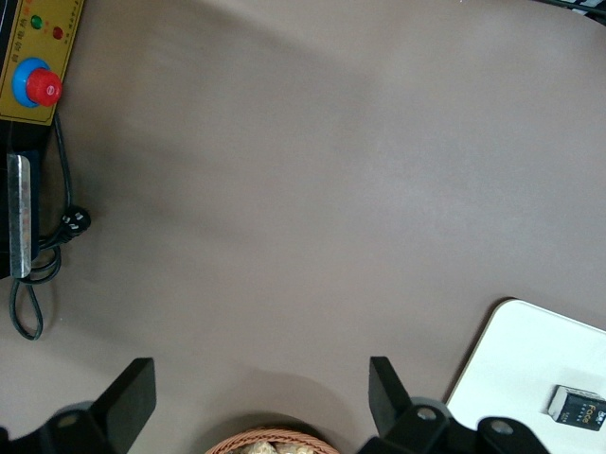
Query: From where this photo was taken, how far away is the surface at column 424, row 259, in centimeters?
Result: 51.7
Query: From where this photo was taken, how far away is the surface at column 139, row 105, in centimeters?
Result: 48.2
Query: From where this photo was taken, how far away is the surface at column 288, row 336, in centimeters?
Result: 53.9
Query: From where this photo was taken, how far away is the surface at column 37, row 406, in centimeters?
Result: 57.2
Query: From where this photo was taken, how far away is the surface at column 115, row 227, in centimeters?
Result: 51.3
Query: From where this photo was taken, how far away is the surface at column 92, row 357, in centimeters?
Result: 55.1
